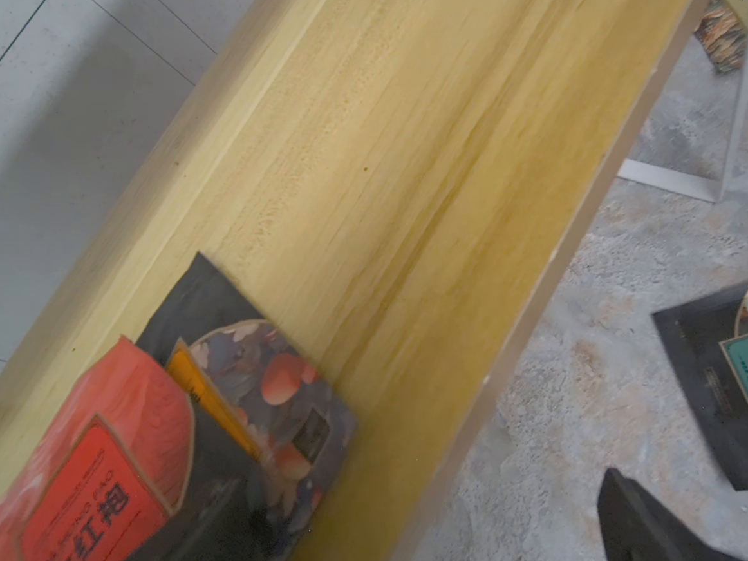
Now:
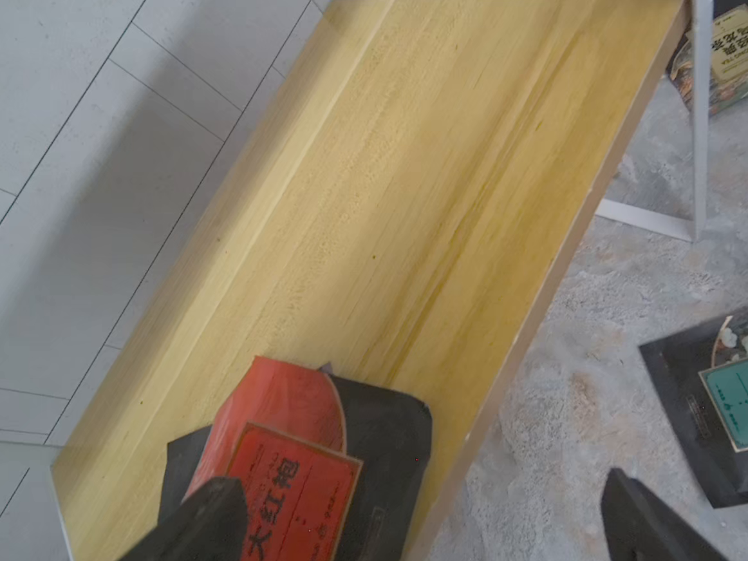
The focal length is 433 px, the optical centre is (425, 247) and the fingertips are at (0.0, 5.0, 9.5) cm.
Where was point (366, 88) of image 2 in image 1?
out of view
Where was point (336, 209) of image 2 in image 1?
[321, 119]
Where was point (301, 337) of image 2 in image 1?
[270, 267]
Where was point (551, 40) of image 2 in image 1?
out of view
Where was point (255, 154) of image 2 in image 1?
[224, 67]
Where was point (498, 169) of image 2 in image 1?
[528, 56]
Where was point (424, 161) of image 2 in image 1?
[432, 56]
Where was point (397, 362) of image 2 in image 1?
[392, 291]
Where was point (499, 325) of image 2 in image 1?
[529, 239]
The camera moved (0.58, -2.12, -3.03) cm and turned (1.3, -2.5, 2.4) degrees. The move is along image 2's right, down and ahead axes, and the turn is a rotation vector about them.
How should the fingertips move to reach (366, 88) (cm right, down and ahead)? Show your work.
Match in image 1: out of view, so can't triangulate
Depth ≈ 19.6 cm
Right of the camera ≈ -2.7 cm
Down from the camera ≈ -6.7 cm
Offset = (right, down, depth) − fingertips = (-2.7, -6.7, 19.6) − (0.0, 5.0, 9.5) = (-2.7, -11.7, 10.1) cm
If I closed now, would that point be between the fingertips? no
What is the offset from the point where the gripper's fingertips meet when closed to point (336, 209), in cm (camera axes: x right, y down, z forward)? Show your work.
Match in image 1: (321, 119)
Lens distortion: small
Without the rotation = (321, 119) rotated by (-1.3, 2.5, -2.4) degrees = (336, 135)
Disparity in y = 135 − 209 = -74 px
Pixels from centre = 135 − 247 = -112 px
Depth = (focal length × move down − pixels from centre × move ahead) / disparity = (433 × (-2.12) − (-112) × (-3.03)) / (-74) = (-917.96 − 339.36) / (-74) = -1257.32 / (-74) = 17.0 cm
Right of the camera = (x − centre x) × depth / focal length = (336 − 425) × 17.0 / 433 = -3.5 cm
Down from the camera = (y − centre y) × depth / focal length = (209 − 247) × 17.0 / 433 = -1.5 cm
Offset = (right, down, depth) − fingertips = (-3.5, -1.5, 17.0) − (0.0, 5.0, 9.5) = (-3.5, -6.5, 7.5) cm
If I closed now, would that point be between the fingertips? no
